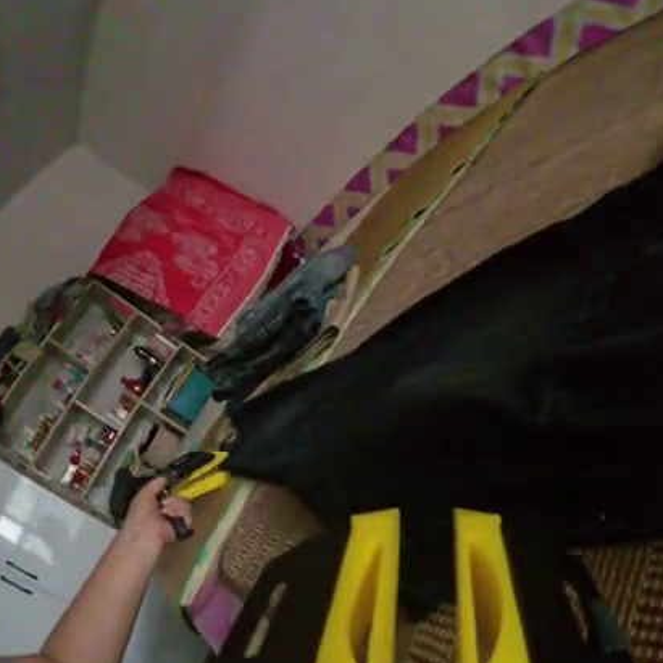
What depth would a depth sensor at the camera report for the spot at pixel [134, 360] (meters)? 3.23
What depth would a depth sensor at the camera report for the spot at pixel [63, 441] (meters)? 2.87
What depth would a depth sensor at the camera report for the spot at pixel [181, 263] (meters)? 3.14
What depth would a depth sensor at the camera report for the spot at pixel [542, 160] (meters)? 0.77
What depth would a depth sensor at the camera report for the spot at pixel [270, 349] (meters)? 1.00
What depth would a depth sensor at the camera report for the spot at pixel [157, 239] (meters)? 3.17
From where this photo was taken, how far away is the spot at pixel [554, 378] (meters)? 0.27
